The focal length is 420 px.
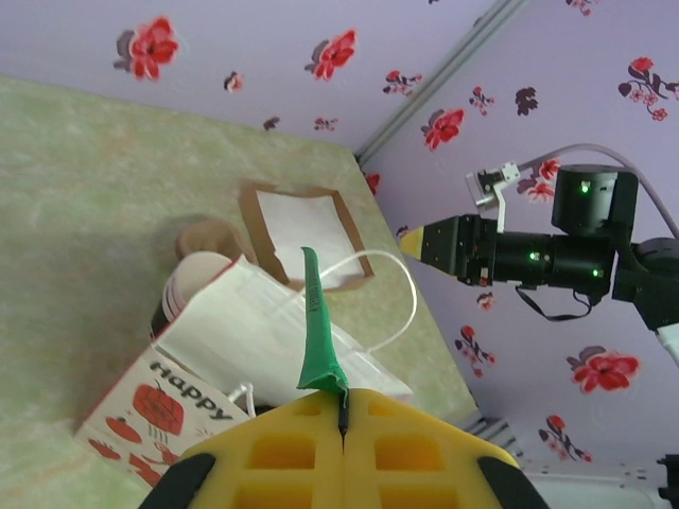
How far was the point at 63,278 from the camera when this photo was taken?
0.508 m

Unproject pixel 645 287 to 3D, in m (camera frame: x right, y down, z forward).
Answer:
(0.274, 0.030, 0.369)

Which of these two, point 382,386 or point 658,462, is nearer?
point 382,386

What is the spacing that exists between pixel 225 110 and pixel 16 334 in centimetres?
54.7

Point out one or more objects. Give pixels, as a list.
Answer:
- green stick (312, 318)

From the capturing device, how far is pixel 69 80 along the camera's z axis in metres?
0.648

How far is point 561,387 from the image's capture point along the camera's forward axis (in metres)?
0.815

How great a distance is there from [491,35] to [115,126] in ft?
2.544

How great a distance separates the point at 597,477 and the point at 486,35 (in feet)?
2.753

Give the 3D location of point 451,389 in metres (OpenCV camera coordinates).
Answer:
(0.227, 0.275, 0.844)

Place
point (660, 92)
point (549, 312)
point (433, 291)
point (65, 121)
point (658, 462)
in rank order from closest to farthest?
point (658, 462)
point (65, 121)
point (660, 92)
point (549, 312)
point (433, 291)

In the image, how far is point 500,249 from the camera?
0.424 m

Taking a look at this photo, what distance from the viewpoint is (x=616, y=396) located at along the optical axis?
0.750 metres

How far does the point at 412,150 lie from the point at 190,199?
585 millimetres

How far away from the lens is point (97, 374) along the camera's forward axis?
47.7cm

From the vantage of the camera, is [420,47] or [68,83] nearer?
[68,83]

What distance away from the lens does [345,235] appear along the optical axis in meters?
0.851

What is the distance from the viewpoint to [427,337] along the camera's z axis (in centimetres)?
88.5
